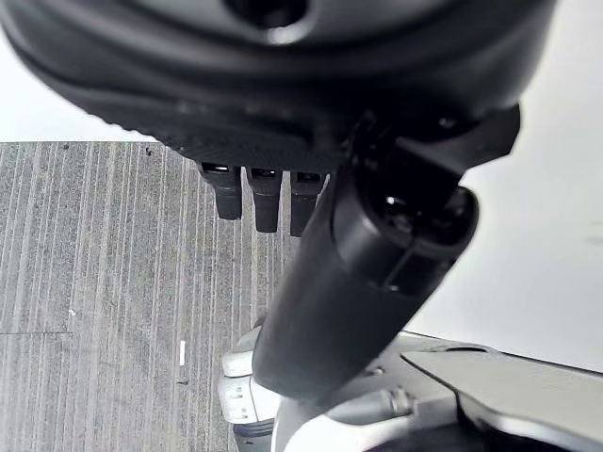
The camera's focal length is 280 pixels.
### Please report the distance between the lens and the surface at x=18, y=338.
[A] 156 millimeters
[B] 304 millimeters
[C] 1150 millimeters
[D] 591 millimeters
D

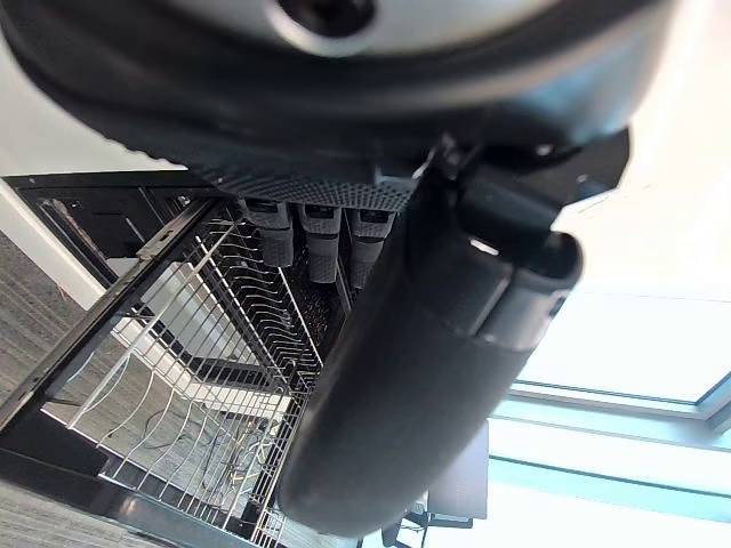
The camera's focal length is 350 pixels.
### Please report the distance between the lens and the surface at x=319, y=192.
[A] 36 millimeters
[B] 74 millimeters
B

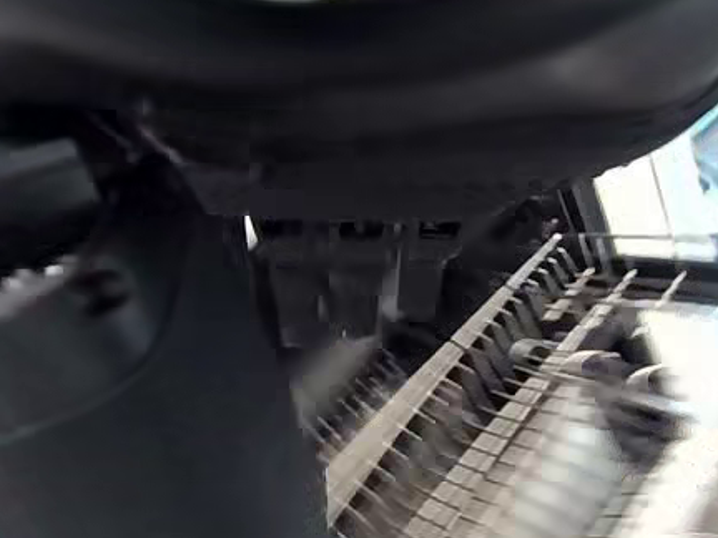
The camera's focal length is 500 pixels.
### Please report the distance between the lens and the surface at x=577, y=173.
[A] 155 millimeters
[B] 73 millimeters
B

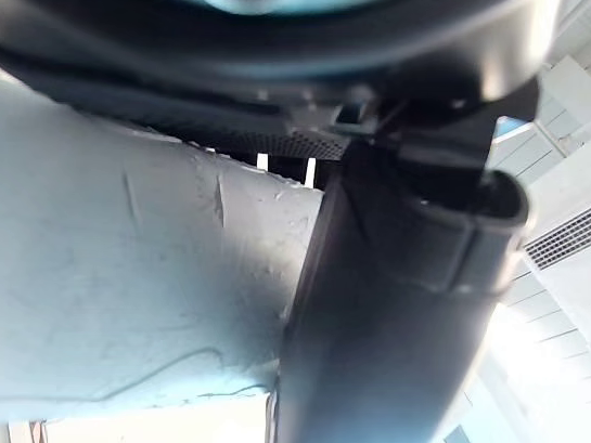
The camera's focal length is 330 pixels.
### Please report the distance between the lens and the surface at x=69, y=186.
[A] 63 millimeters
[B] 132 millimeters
A

